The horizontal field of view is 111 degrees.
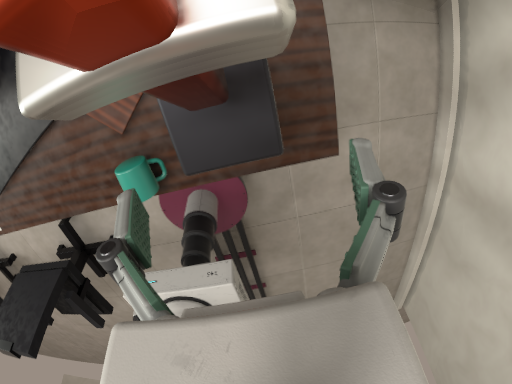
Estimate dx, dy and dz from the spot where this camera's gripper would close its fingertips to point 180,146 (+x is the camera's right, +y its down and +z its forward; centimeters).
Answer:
(-10.2, -5.9, 21.5)

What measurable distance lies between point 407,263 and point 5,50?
3091 millimetres

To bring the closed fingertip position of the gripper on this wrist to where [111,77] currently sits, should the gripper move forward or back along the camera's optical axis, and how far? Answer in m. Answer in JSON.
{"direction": "back", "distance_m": 0.067}

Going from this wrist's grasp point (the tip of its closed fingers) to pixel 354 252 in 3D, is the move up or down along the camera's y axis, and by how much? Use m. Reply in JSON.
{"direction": "down", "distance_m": 0.028}

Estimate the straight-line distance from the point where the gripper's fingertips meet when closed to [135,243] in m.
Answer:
0.072

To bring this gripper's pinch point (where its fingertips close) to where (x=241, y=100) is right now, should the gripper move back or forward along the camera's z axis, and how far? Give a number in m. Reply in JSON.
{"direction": "forward", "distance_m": 0.185}

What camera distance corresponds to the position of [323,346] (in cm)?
4.8

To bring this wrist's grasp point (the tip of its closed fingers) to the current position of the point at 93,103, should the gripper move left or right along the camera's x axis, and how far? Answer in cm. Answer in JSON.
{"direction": "left", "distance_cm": 7.5}

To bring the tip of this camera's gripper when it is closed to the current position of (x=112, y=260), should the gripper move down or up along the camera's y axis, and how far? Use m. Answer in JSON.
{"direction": "down", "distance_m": 0.038}

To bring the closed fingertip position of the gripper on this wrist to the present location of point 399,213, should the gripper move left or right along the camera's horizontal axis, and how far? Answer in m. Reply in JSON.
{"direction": "right", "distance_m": 0.069}

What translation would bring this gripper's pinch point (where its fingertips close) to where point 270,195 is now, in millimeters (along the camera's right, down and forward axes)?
(101, 30, 1537)

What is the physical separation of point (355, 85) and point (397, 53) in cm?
33.5

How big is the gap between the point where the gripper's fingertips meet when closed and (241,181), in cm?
116.1

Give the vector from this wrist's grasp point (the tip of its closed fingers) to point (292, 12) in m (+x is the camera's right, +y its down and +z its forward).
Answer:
(0.022, -0.061, -0.074)

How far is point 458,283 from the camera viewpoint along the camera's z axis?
159.8cm

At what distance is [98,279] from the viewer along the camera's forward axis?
6.813 feet

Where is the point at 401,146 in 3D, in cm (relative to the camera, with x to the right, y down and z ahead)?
(96.8, -30.3, 156.2)

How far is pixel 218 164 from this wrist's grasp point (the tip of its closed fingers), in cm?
24.5

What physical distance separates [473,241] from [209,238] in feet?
5.769

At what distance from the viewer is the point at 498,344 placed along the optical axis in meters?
1.047
